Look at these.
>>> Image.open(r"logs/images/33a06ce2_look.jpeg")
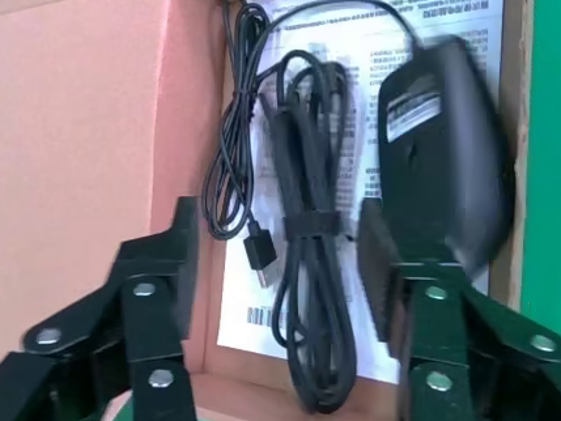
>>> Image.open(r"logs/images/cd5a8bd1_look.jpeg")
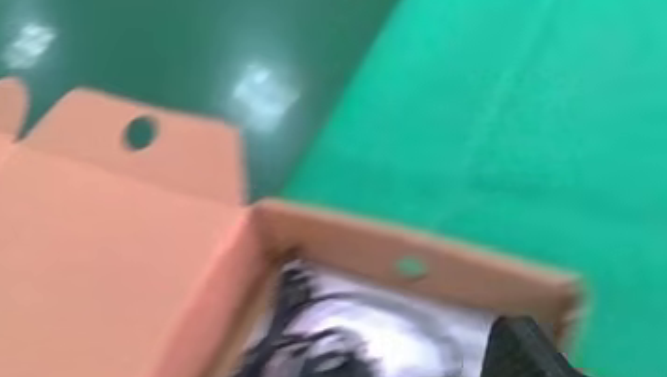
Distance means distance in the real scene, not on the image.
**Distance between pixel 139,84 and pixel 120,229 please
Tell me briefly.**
Around 15.8 centimetres.

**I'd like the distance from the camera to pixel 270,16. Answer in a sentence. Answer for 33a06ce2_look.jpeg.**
The camera is 30.9 centimetres from pixel 270,16.

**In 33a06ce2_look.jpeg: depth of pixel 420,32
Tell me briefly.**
Around 26.6 centimetres.

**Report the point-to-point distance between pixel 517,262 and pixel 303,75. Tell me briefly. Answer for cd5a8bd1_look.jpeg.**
Close to 21.7 centimetres.

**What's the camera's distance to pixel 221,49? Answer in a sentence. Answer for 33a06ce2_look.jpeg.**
It's roughly 32.5 centimetres from the lens.

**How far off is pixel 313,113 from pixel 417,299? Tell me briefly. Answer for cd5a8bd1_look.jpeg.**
Just about 15.5 centimetres.

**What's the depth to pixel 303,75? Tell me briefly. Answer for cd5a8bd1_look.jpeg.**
Looks like 56.1 centimetres.

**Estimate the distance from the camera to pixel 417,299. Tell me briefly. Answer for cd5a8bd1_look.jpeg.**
44.4 centimetres from the camera.

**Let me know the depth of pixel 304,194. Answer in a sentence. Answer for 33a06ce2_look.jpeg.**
Its depth is about 28.0 centimetres.

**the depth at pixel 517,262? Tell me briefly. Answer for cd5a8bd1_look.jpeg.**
Close to 40.9 centimetres.

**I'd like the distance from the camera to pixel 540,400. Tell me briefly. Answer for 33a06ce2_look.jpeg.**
Looks like 10.3 centimetres.

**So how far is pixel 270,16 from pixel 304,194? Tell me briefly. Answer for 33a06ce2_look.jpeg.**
Close to 10.3 centimetres.

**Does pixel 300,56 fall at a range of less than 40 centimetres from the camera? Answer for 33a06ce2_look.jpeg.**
Yes.

